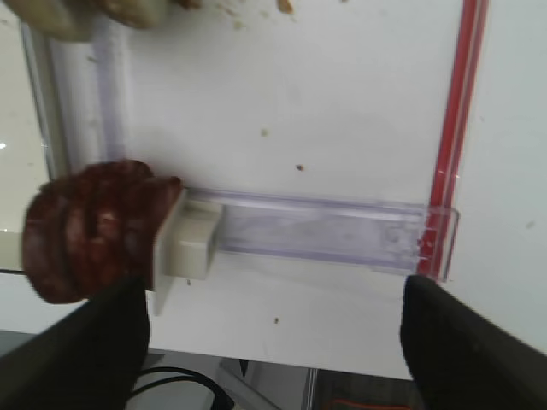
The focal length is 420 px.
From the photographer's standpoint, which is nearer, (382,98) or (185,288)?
(382,98)

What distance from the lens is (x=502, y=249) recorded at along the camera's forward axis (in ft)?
0.695

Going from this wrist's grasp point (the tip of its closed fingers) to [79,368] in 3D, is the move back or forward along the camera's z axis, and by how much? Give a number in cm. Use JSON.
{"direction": "back", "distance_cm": 3.7}

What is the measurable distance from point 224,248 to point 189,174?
4.4 centimetres

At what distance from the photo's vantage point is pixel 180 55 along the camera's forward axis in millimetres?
193

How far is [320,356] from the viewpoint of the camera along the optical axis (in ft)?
0.808

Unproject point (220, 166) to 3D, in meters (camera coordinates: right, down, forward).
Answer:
(-0.028, -0.013, 0.211)

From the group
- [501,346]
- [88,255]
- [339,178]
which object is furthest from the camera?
[339,178]

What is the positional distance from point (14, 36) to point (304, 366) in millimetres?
231

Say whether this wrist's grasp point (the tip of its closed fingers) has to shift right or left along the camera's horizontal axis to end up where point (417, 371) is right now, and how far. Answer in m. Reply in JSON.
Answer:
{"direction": "right", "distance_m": 0.036}

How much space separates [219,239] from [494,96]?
14.9 centimetres

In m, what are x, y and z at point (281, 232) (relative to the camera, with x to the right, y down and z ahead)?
(0.003, 0.022, 0.220)

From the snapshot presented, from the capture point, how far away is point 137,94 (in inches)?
7.95

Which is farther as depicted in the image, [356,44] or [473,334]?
[356,44]

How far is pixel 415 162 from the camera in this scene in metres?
0.200

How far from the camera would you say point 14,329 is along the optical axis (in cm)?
26.2

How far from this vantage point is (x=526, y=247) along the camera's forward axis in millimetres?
210

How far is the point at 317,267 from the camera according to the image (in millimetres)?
226

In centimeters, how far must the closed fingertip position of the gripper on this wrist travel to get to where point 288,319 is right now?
12.7

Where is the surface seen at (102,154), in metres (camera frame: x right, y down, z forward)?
(-0.089, -0.019, 0.215)

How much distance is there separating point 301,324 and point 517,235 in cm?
12.2

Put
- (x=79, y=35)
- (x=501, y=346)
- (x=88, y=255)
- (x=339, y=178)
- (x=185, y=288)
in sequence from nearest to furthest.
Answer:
1. (x=501, y=346)
2. (x=79, y=35)
3. (x=88, y=255)
4. (x=339, y=178)
5. (x=185, y=288)

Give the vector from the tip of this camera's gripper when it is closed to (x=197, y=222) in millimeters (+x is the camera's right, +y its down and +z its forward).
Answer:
(-36, -19, 76)

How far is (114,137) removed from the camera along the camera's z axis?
0.211m

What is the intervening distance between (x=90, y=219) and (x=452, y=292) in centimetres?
18.1

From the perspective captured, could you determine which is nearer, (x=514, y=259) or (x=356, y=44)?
(x=356, y=44)

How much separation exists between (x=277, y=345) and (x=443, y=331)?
168 mm
